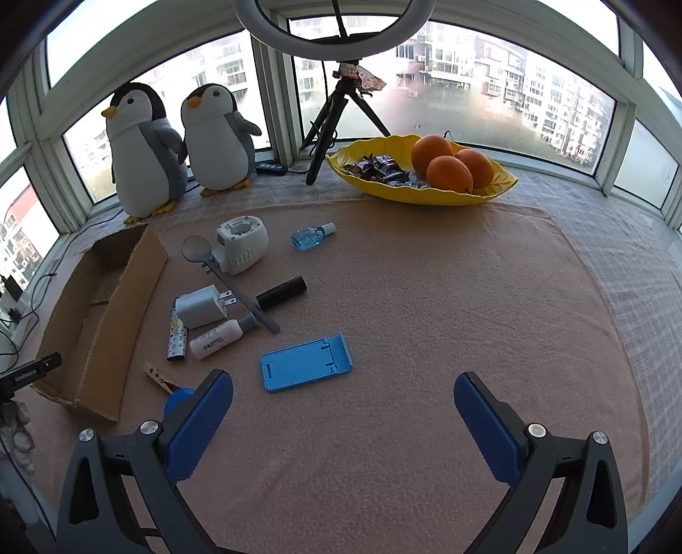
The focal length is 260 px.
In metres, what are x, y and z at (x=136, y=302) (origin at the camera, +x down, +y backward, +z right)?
(0.008, -0.249, -0.249)

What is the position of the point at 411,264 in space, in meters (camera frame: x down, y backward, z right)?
(-0.037, -0.289, 0.079)

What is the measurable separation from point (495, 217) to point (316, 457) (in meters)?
0.388

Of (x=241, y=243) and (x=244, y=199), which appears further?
(x=244, y=199)

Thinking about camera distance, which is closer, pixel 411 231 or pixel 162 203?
pixel 411 231

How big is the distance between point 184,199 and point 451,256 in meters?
0.504

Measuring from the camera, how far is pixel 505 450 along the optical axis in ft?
0.200

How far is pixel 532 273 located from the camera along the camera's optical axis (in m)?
0.272

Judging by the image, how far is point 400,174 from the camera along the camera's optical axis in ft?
1.250

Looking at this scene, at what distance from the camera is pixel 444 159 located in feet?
1.062

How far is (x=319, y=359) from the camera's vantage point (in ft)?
0.732

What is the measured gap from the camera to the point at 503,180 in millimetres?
340

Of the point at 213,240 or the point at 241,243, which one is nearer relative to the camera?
the point at 241,243

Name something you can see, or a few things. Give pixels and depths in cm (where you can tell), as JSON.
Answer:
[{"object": "grey spoon", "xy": [193, 249], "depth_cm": 27.3}, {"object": "blue phone stand", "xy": [306, 362], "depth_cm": 22.3}, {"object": "patterned tube", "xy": [177, 336], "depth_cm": 23.7}, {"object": "ring-light tripod", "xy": [336, 114]}, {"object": "box", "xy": [107, 307]}, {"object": "yellow bowl", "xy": [426, 194], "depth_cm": 29.5}]

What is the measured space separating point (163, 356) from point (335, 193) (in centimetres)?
33.2

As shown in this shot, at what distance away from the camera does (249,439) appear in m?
0.185

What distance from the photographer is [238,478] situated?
163 mm

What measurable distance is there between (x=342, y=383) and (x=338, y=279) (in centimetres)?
11.4
